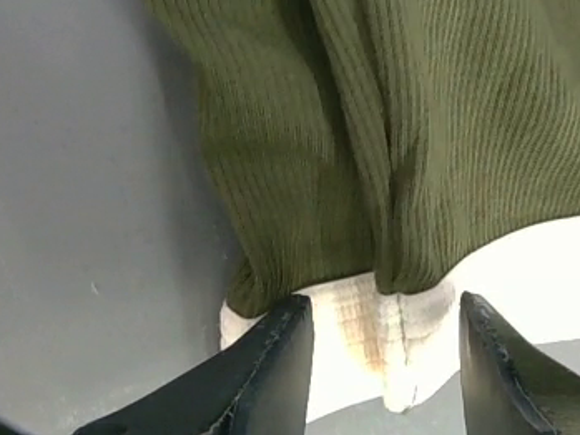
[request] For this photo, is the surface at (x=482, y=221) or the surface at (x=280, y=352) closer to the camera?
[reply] The surface at (x=280, y=352)
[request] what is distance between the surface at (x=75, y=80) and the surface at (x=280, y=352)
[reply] 6.5 centimetres
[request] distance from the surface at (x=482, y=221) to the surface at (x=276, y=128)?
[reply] 5.4 centimetres
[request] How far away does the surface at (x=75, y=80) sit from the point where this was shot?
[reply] 13.0 centimetres
